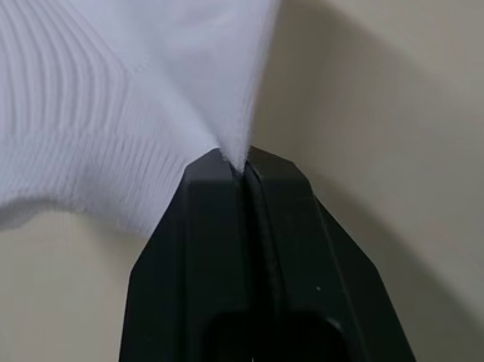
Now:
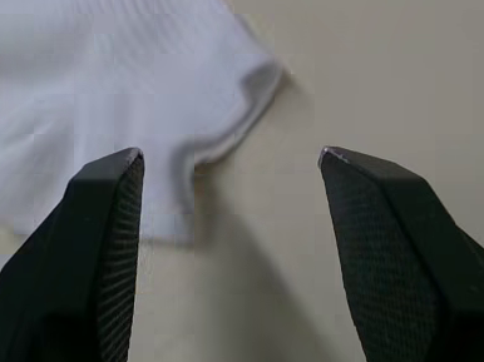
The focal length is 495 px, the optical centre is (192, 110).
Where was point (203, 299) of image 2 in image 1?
hidden
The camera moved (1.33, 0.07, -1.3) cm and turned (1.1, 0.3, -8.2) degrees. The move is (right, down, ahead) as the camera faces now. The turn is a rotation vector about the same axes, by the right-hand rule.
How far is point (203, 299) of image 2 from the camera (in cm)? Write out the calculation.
In image 1: hidden, so can't triangulate
Depth by eye: about 11.5 cm
